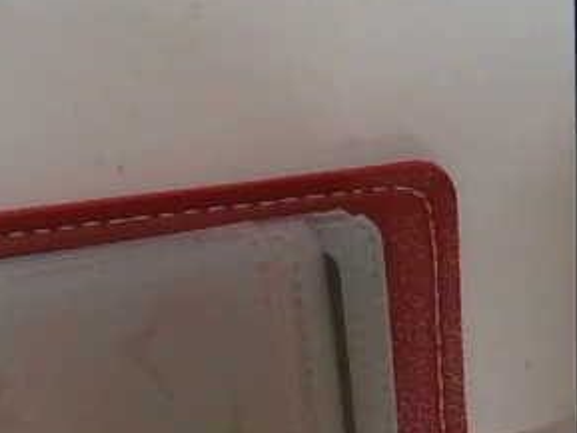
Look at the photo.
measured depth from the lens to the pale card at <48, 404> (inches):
3
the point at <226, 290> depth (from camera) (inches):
4
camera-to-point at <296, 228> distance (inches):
4
